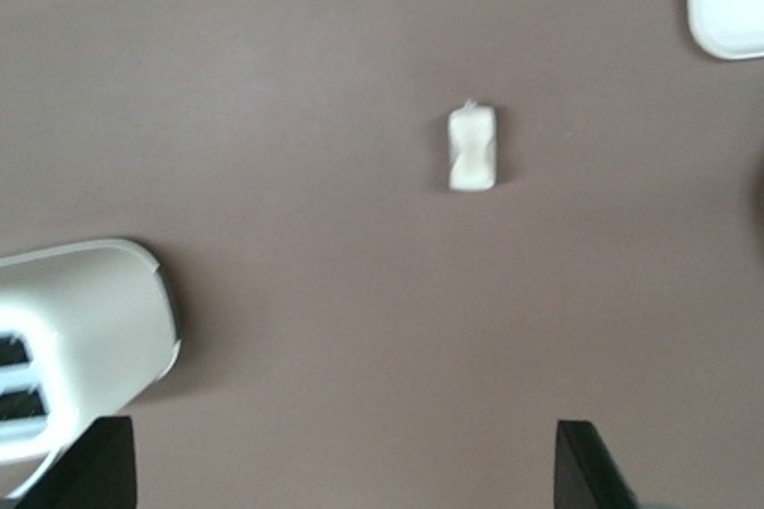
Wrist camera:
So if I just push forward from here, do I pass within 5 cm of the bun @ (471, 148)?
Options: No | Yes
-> No
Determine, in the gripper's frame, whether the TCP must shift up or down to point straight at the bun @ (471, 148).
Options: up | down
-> up
